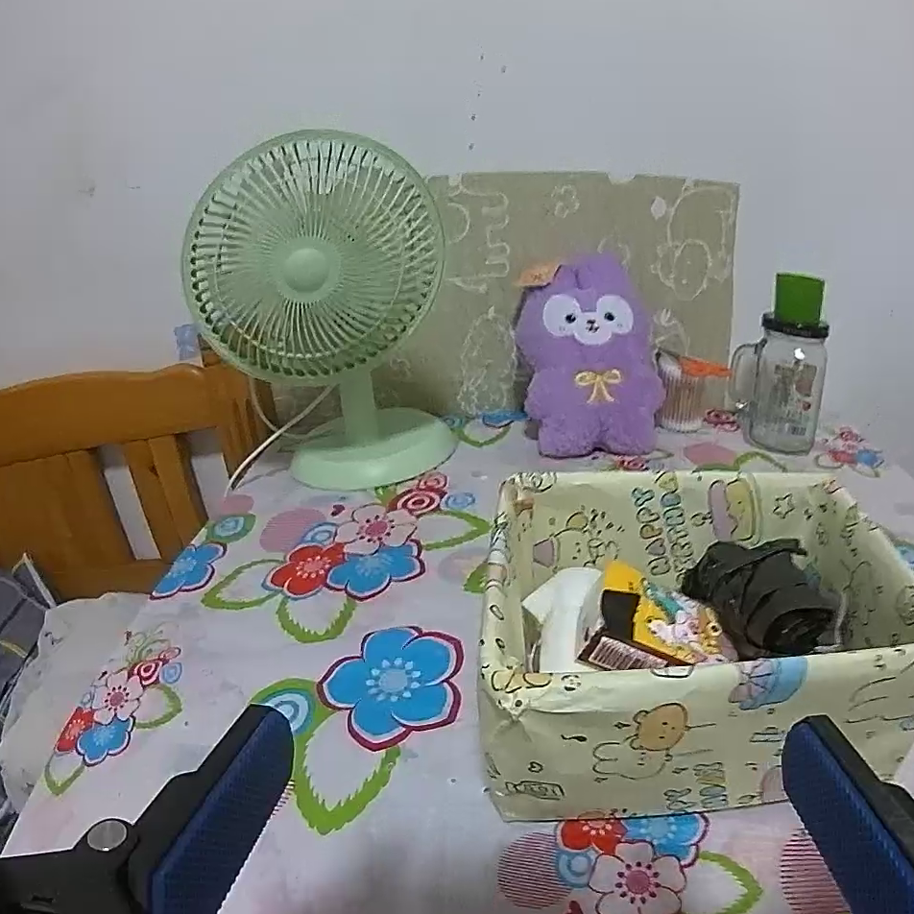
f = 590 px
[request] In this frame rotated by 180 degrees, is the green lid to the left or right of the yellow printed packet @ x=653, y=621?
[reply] left
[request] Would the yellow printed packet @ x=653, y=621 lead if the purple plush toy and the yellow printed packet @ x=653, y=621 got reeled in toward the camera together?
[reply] yes
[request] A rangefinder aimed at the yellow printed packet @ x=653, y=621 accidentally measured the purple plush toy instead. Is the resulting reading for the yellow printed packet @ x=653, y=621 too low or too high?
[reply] too high
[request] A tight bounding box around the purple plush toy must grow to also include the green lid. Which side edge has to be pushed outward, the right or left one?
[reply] right
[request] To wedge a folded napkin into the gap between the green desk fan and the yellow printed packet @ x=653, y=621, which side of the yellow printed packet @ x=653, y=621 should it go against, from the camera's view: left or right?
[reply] left
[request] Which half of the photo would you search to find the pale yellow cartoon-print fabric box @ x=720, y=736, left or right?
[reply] right
